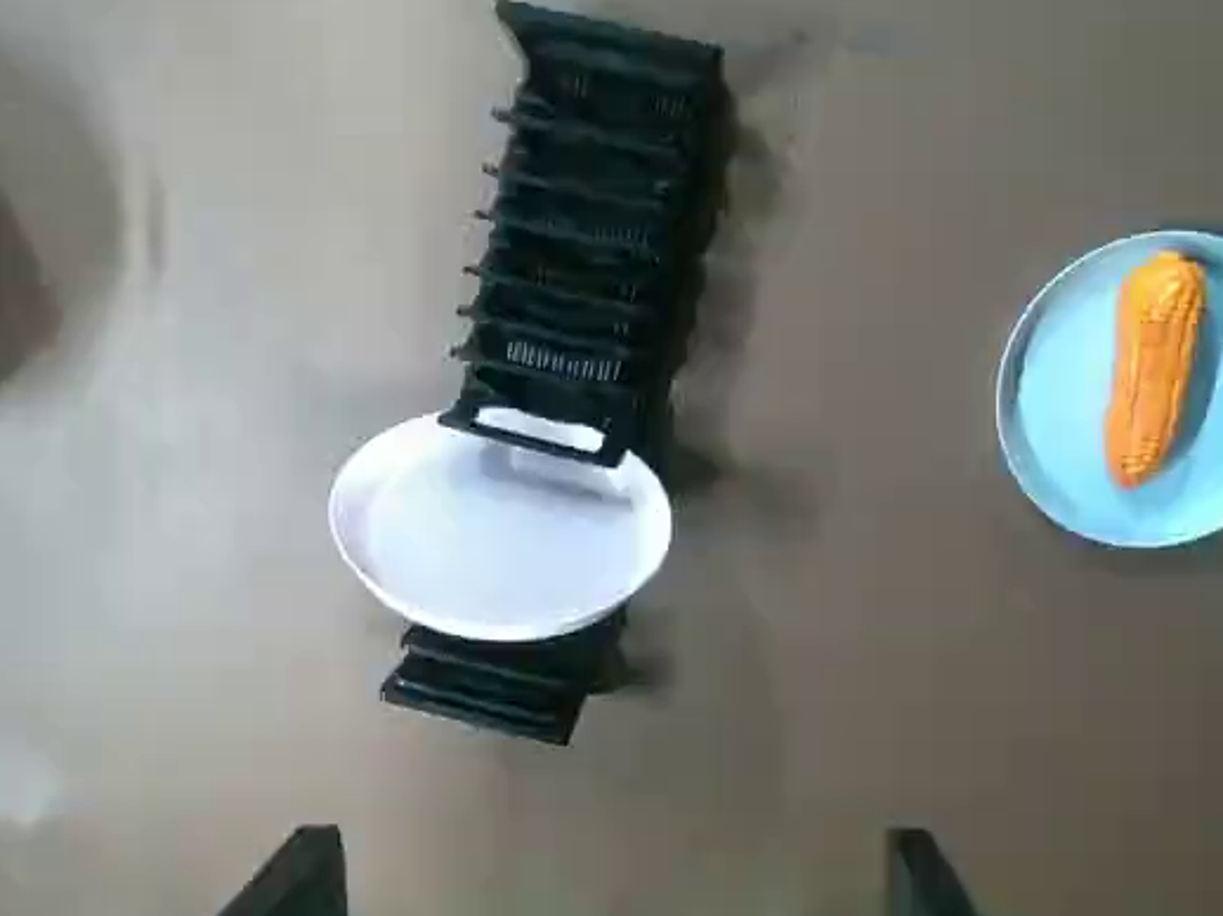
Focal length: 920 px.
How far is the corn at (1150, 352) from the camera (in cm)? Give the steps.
Real span: about 13.3 cm
Edge pixels: (1121, 486), (1173, 253)
Apparent span = sqrt((1173 - 1121)^2 + (486 - 253)^2) = 239 px
Depth = focal length * real span / apparent span = 920 * 13.3 / 239 = 51.2 cm
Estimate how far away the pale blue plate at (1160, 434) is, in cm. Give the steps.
Real span: about 18.7 cm
Edge pixels: (1160, 232), (1160, 546)
Apparent span = 546 - 232 = 314 px
Depth = focal length * real span / apparent span = 920 * 18.7 / 314 = 54.8 cm
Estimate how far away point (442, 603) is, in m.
0.453
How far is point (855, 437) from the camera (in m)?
0.572
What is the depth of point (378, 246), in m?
0.570
